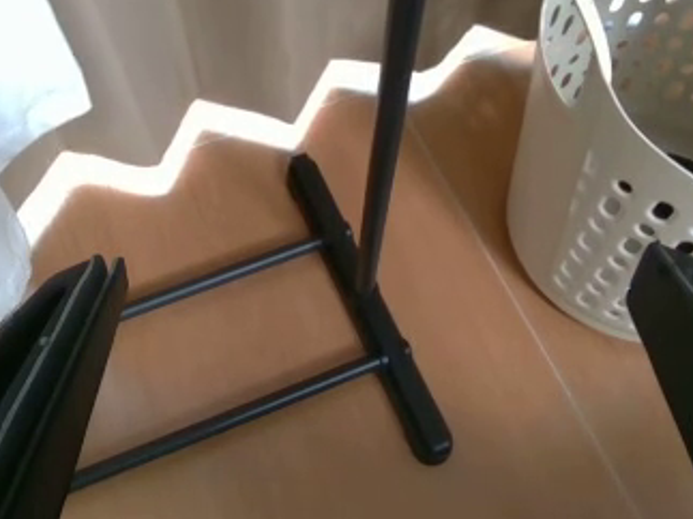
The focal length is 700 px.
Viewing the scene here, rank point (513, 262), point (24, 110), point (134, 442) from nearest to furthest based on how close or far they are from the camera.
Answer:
point (24, 110)
point (134, 442)
point (513, 262)

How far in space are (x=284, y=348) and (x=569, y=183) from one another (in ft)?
1.162

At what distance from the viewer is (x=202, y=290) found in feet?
2.709

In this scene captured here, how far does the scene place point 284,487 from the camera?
28.47 inches

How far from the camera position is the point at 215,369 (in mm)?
784

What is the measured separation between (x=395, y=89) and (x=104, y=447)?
48.7 centimetres

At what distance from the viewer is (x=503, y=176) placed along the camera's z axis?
93.5 centimetres

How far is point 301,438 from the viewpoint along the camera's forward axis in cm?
75.1

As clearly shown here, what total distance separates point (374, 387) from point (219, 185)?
1.094ft

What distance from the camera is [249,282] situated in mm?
844

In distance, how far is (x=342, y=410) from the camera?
76.9cm

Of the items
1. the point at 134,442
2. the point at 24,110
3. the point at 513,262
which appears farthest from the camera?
the point at 513,262

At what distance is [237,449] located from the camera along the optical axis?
74.2 centimetres

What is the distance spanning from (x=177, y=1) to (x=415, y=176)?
1.178 feet

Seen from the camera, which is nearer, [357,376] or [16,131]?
[16,131]

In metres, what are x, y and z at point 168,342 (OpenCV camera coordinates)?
(-0.202, 0.095, 0.799)

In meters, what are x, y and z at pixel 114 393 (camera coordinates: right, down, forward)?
(-0.254, 0.148, 0.763)

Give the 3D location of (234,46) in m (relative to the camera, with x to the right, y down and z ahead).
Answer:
(-0.125, -0.240, 0.810)

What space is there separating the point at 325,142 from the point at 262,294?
24.0 centimetres

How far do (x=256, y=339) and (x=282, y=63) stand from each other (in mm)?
315

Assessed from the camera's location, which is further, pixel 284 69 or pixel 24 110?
pixel 284 69

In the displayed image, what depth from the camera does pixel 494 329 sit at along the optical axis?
830mm

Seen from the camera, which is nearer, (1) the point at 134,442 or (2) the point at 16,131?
(2) the point at 16,131
